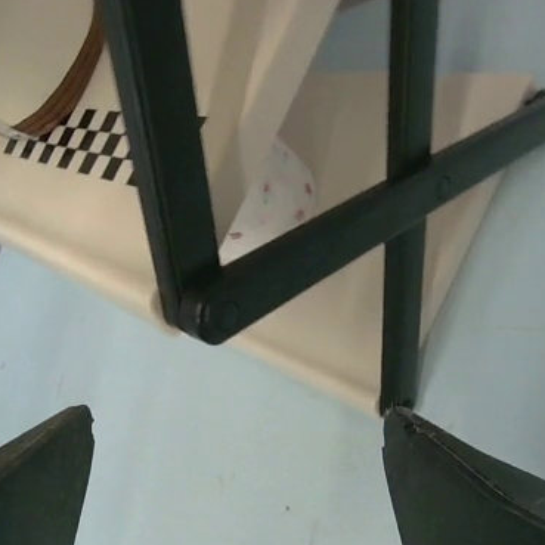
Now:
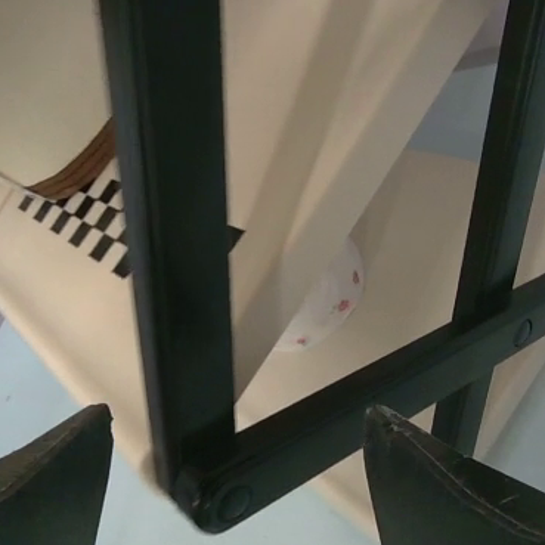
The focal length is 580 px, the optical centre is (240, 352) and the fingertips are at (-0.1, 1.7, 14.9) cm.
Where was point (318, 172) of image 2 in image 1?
[257, 63]
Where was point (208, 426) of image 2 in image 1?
[198, 269]
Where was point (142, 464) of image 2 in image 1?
[151, 302]
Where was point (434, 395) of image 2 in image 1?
[379, 237]
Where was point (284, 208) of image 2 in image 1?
[235, 94]
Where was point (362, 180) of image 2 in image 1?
[293, 66]
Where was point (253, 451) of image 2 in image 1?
[236, 276]
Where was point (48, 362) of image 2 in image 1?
[54, 260]
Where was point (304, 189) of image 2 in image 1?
[249, 78]
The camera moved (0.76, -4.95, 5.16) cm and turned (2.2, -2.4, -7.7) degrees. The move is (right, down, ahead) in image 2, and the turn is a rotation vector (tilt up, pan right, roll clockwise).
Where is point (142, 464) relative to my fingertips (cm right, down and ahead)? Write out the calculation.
Match in image 1: (151, 302)
Lens distortion: small
Corrected for the turn = (151, 302) rotated by (-2.2, 2.4, 7.7) degrees = (182, 315)
Parallax in y = 315 - 464 = -149 px
Pixels from centre = 315 - 352 = -37 px
Depth = (focal length · move down - pixels from centre · move ahead) / parallax = (580 · (-4.95) - (-37) · 5.16) / (-149) = (-2871 - (-190.92)) / (-149) = -2680.08 / (-149) = 18.0 cm
Right of the camera = (x - centre x) · depth / focal length = (142 - 240) · 18.0 / 580 = -3.0 cm
Down from the camera = (y - centre y) · depth / focal length = (464 - 352) · 18.0 / 580 = 3.5 cm
From the fingertips = (right, down, depth) - fingertips = (-3.0, 3.5, 18.0) - (-0.1, 1.7, 14.9) = (-2.9, 1.8, 3.1) cm
Would closing now pinch that exact spot? no
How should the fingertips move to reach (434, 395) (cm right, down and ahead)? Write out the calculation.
Match in image 1: (379, 237)
Lens distortion: small
Corrected for the turn = (379, 237) rotated by (-2.2, 2.4, 7.7) degrees = (417, 280)
Parallax in y = 280 - 395 = -115 px
Pixels from centre = 280 - 352 = -72 px
Depth = (focal length · move down - pixels from centre · move ahead) / parallax = (580 · (-4.95) - (-72) · 5.16) / (-115) = (-2871 - (-371.52)) / (-115) = -2499.48 / (-115) = 21.7 cm
Right of the camera = (x - centre x) · depth / focal length = (434 - 240) · 21.7 / 580 = 7.3 cm
Down from the camera = (y - centre y) · depth / focal length = (395 - 352) · 21.7 / 580 = 1.6 cm
From the fingertips = (right, down, depth) - fingertips = (7.3, 1.6, 21.7) - (-0.1, 1.7, 14.9) = (7.4, -0.1, 6.8) cm
Would closing now pinch that exact spot? no
